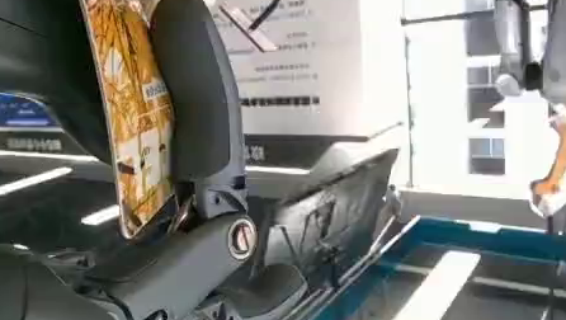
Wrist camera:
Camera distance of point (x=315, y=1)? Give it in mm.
4988 mm

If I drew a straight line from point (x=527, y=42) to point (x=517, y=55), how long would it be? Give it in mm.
46 mm

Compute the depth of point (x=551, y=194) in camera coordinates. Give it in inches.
65.2 in

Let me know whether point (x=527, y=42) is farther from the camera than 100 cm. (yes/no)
yes

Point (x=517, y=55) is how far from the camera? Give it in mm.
1801 mm

